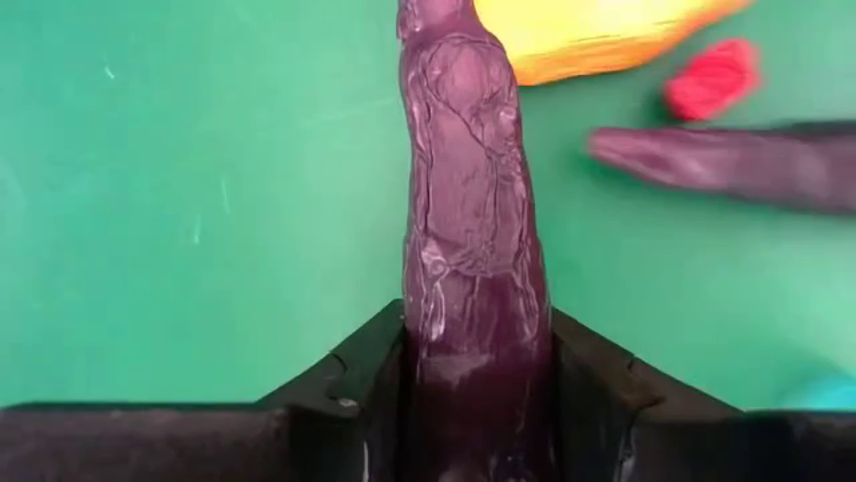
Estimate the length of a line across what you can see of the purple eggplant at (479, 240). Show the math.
Physical size: about 2.6 cm
Endpoints: (407, 241), (538, 240)
Size in the image = sqrt((538 - 407)^2 + (241 - 240)^2) = 131 px
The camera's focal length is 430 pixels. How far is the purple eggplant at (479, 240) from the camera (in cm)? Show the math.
Depth = focal length * physical size / size in the image = 430 * 2.6 / 131 = 8.5 cm
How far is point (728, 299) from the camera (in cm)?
18.4
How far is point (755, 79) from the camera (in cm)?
17.8
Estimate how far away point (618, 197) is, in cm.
18.3
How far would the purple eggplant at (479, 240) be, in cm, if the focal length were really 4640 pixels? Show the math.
Depth = focal length * physical size / size in the image = 4640 * 2.6 / 131 = 92.1 cm
